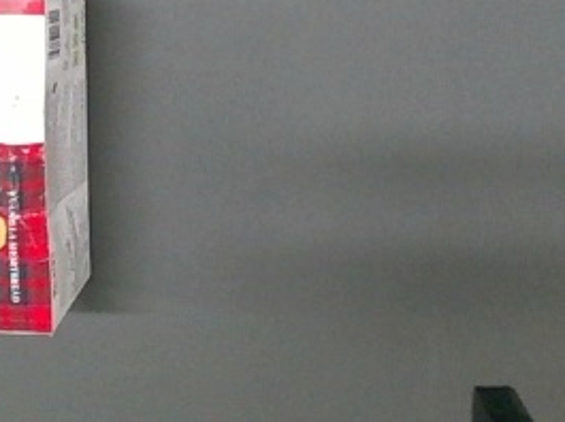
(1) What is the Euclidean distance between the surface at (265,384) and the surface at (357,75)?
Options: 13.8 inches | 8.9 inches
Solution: 8.9 inches
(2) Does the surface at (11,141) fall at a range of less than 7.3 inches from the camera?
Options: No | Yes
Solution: No
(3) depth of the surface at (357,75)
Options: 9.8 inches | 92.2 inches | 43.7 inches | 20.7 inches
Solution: 20.7 inches
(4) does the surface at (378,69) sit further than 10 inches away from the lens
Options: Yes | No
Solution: Yes
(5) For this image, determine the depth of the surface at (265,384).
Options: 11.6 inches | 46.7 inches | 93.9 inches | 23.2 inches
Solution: 23.2 inches
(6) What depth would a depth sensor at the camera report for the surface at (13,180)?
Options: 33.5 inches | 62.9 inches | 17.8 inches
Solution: 17.8 inches
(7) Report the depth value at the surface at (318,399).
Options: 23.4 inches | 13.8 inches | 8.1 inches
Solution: 23.4 inches
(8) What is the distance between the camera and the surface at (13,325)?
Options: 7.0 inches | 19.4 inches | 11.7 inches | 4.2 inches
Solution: 19.4 inches
